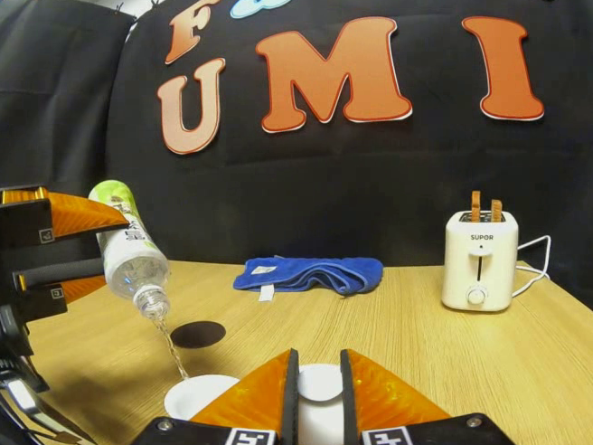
### between the lid near (319,383) and point (261,179) which is further from camera
(A) point (261,179) (B) the lid near (319,383)
(A) point (261,179)

### What is the depth value of point (301,155)?
(A) 65 centimetres (B) 44 centimetres
(A) 65 centimetres

### Camera-to-point (476,150) range?
(A) 32 centimetres (B) 98 centimetres (C) 68 centimetres (D) 47 centimetres
(D) 47 centimetres

### How much distance separates the camera from point (310,399)?
(A) 15 centimetres (B) 10 centimetres
(B) 10 centimetres

